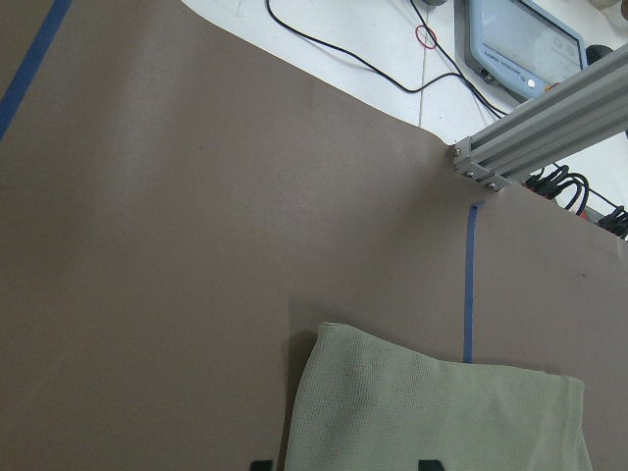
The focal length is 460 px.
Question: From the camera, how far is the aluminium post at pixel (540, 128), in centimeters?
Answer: Depth: 39.5 cm.

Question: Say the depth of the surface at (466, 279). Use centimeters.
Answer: About 44.2 cm from the camera.

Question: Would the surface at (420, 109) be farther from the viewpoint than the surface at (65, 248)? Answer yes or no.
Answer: yes

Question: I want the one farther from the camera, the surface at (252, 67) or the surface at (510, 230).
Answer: That would be the surface at (510, 230).

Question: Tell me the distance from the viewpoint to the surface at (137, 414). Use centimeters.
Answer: That's 27.2 cm.

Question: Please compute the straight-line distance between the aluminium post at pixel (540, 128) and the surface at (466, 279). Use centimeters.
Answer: Somewhere around 15.1 cm.

